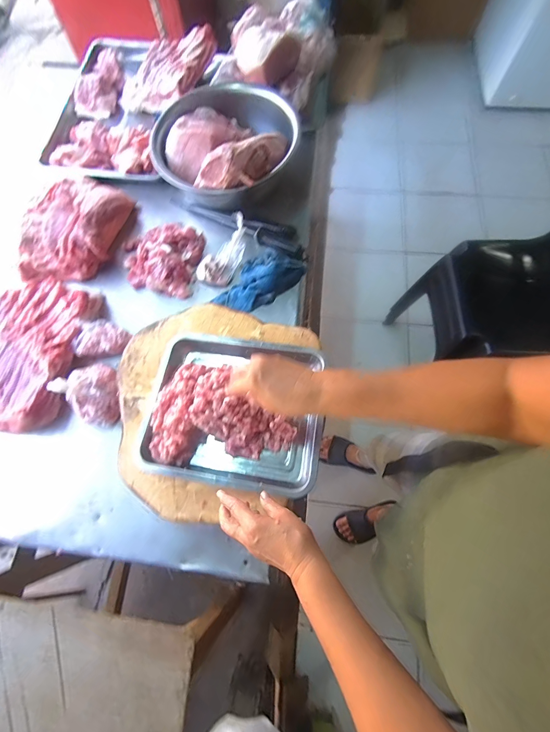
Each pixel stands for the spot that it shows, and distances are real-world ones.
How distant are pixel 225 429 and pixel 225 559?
26.4 cm

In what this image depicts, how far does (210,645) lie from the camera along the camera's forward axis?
1123 mm

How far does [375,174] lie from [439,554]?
197.1 centimetres

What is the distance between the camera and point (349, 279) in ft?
4.960

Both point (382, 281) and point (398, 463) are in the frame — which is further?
point (382, 281)

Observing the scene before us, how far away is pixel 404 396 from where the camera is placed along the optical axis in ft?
1.209

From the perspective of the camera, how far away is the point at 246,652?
45.22 inches

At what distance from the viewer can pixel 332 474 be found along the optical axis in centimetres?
125.3

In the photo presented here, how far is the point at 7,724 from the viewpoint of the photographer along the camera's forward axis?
41.4 centimetres

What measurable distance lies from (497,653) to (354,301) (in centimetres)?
140.5

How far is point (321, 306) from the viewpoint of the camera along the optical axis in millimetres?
1495

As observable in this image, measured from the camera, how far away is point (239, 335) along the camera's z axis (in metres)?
0.654

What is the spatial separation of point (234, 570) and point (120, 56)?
5.134ft

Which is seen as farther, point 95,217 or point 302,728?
point 302,728

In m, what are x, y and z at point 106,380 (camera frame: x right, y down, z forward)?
(-0.360, 0.031, 0.690)

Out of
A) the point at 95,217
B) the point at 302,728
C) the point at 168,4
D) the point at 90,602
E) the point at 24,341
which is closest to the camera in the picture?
the point at 24,341

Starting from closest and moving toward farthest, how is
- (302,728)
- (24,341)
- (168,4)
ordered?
(24,341) < (302,728) < (168,4)

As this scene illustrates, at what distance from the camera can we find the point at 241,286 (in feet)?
2.504

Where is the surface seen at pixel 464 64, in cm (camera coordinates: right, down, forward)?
(108.5, -173.1, 184.1)

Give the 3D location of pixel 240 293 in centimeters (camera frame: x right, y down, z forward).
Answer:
(-8.3, -17.2, 76.7)

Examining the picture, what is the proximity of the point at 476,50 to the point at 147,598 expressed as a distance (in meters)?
3.126

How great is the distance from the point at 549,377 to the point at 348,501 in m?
1.056

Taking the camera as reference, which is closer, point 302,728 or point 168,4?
point 302,728
